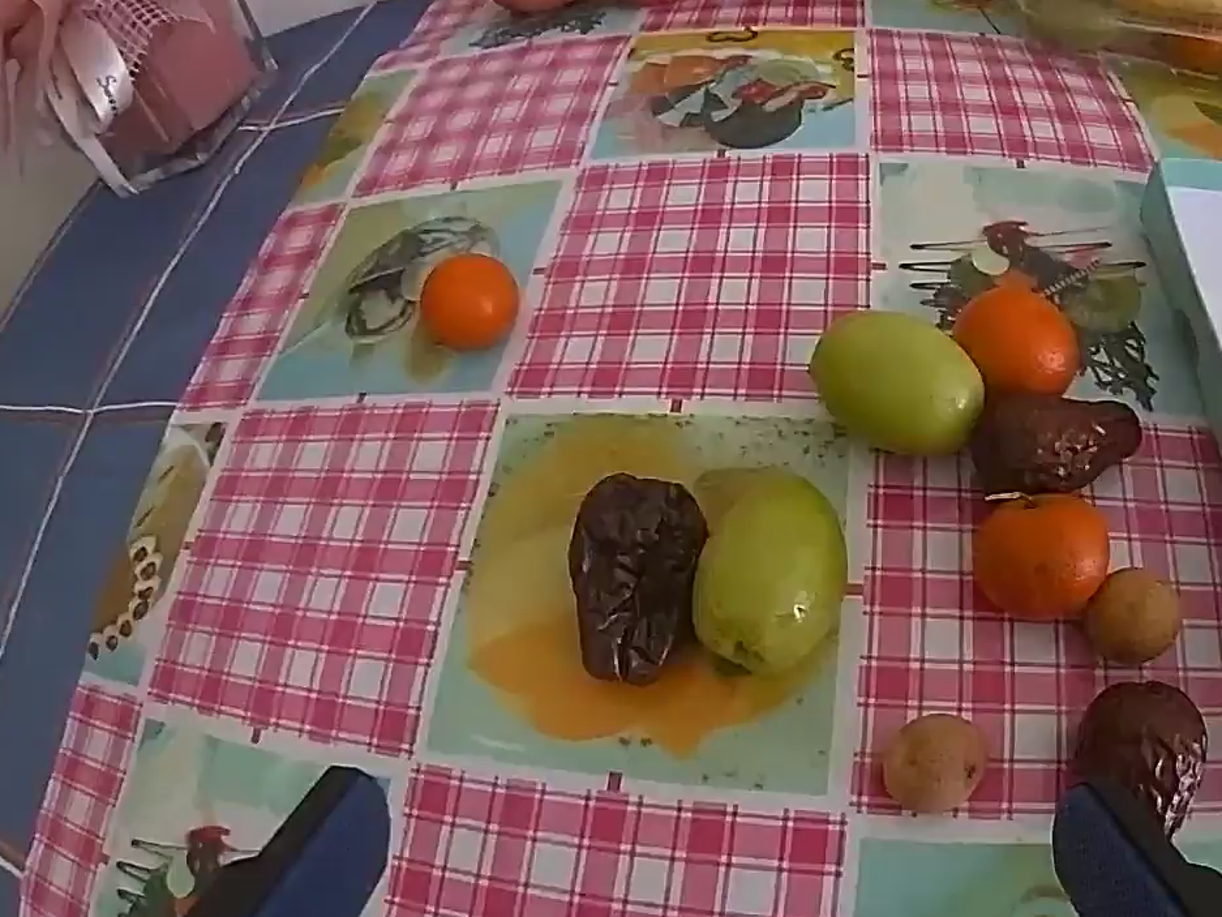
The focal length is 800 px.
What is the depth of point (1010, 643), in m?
0.201
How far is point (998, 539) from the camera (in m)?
0.189
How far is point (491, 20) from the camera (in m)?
0.400
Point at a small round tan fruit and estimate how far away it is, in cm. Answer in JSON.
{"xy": [1131, 618], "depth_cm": 17.9}
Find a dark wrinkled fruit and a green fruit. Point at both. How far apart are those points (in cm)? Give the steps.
Dark wrinkled fruit: pixel (638, 535), depth ≈ 19.6 cm
Green fruit: pixel (892, 377), depth ≈ 20.5 cm
Offset across the image ≈ 7.8 cm
Depth offset = 20.5 − 19.6 = 0.9 cm
Straight-line distance = √(offset across the image² + depth offset²) = √(7.8² + 0.9²) = 7.9 cm
